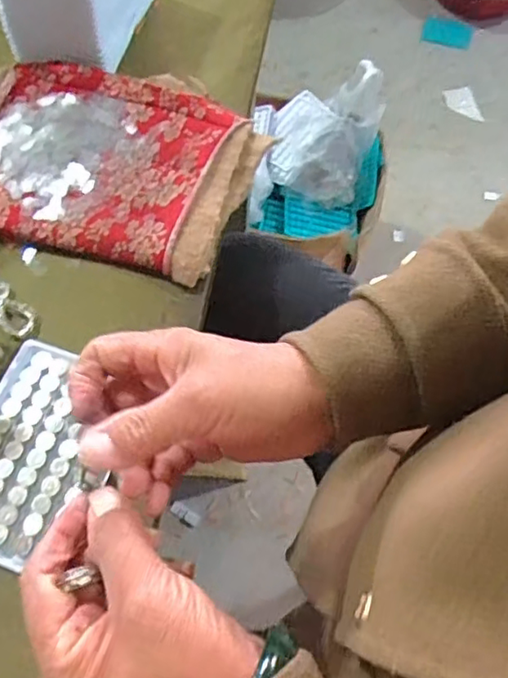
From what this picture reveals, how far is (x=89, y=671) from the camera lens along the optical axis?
234 mm

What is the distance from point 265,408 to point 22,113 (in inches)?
13.77

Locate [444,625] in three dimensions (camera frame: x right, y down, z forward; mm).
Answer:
(65, 97, 211)

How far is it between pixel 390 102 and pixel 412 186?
9.69 inches

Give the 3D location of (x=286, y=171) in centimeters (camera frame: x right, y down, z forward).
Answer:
(5.4, -28.1, 97.5)

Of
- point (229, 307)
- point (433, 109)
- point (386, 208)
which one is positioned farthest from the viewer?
point (433, 109)

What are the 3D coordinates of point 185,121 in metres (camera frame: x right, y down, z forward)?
(-0.055, -0.176, 0.465)

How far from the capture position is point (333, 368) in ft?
0.885

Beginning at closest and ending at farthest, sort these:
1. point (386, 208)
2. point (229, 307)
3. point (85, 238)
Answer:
point (85, 238) → point (229, 307) → point (386, 208)

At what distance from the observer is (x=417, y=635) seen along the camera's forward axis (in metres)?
0.215

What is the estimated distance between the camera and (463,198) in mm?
1362

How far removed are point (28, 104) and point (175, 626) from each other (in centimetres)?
41.2

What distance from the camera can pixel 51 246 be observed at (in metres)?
0.427

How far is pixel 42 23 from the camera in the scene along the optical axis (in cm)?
46.5

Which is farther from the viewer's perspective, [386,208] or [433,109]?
[433,109]

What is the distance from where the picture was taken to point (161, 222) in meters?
0.427

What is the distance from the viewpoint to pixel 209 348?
0.282m

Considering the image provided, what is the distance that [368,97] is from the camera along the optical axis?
2.948 ft

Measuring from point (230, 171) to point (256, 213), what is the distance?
19.99 inches

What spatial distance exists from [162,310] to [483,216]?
113.7 cm

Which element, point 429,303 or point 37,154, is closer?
point 429,303

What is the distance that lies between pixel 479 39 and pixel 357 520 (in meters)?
1.597

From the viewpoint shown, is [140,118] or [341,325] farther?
[140,118]
